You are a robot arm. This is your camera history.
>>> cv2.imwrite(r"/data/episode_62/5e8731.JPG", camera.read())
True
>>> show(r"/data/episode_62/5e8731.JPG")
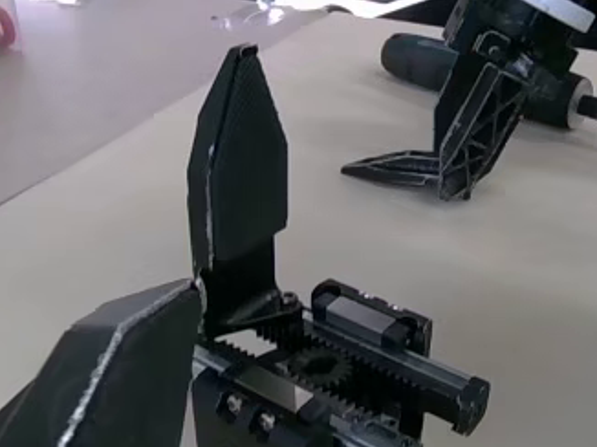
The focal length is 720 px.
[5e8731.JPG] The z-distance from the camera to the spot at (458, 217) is 37.1cm.
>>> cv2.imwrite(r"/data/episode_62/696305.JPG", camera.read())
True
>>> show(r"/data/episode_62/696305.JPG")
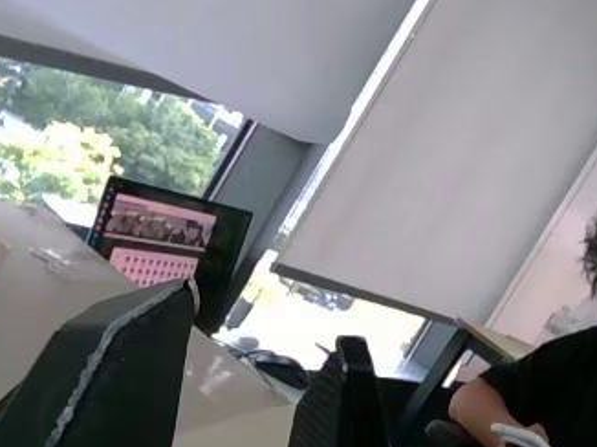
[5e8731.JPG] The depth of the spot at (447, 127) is 36.8cm.
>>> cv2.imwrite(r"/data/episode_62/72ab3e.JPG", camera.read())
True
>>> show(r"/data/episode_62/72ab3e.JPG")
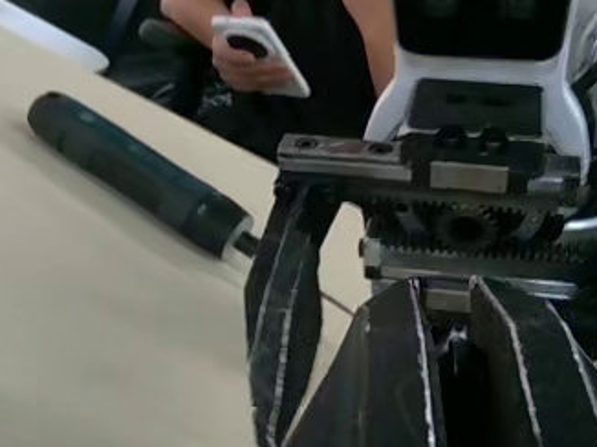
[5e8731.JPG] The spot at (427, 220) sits 36.6cm from the camera.
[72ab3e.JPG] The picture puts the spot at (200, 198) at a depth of 49.3cm.
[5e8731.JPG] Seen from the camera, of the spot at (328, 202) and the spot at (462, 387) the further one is the spot at (328, 202).
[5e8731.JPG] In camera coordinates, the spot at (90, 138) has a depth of 46.1cm.
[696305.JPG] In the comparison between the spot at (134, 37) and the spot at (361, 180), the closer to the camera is the spot at (134, 37).
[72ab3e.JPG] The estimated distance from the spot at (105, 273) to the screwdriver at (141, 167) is 10.0cm.
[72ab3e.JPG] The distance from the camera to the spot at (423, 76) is 18.2cm.
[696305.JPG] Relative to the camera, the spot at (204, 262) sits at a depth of 118.2cm.
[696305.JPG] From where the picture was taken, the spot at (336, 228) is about 148.7cm away.
